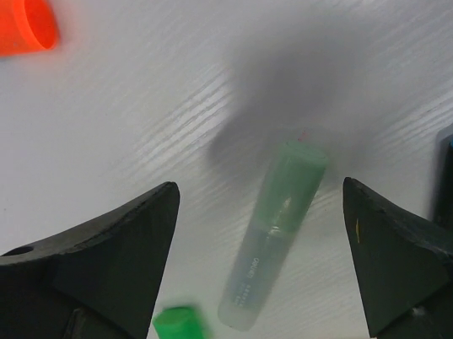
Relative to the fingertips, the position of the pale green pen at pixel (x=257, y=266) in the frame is lower.
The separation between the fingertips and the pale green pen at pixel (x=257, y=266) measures 5.9 centimeters.
